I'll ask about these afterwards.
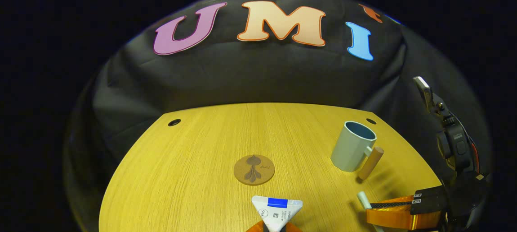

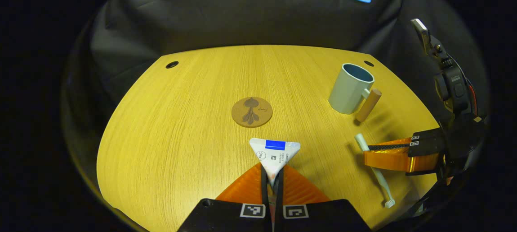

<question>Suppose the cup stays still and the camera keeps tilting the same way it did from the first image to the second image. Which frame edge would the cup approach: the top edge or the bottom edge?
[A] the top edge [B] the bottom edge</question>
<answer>A</answer>
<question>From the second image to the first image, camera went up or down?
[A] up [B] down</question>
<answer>A</answer>
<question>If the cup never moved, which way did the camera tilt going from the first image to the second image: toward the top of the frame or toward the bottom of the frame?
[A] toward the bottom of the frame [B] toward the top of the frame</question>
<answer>A</answer>
